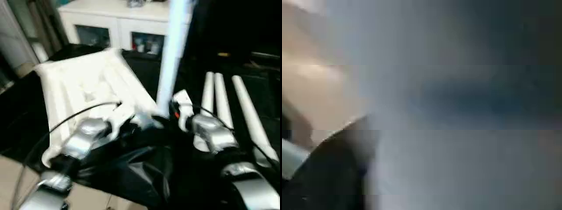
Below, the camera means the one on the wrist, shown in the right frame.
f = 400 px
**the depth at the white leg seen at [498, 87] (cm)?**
4.6 centimeters

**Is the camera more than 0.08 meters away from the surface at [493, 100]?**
No

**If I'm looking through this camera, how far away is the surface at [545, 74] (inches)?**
1.7 inches

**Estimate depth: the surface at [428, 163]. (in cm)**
5.8 centimeters

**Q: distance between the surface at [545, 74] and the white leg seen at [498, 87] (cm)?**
0.6 centimeters

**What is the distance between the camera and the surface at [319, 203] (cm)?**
7.1 centimeters

